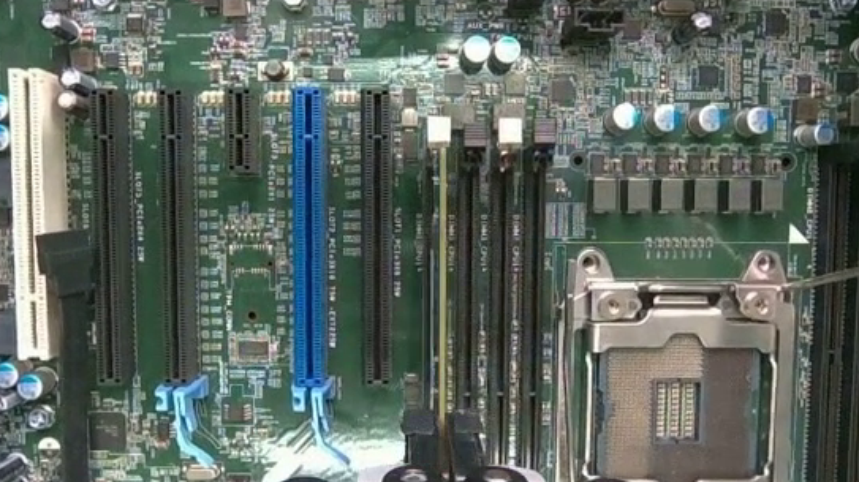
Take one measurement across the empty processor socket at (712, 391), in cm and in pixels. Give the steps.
True size ≈ 6.7 cm
Opposite edges: (587, 391), (793, 391)
Size in the image = 793 - 587 = 206 px
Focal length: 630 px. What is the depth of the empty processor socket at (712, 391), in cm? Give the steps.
Distance from the camera = focal length * true size / size in the image = 630 * 6.7 / 206 = 20.5 cm
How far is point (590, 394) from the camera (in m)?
0.197
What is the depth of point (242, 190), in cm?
19.6
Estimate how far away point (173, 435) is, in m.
0.201
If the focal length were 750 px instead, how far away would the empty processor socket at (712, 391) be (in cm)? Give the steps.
Distance from the camera = focal length * true size / size in the image = 750 * 6.7 / 206 = 24.4 cm
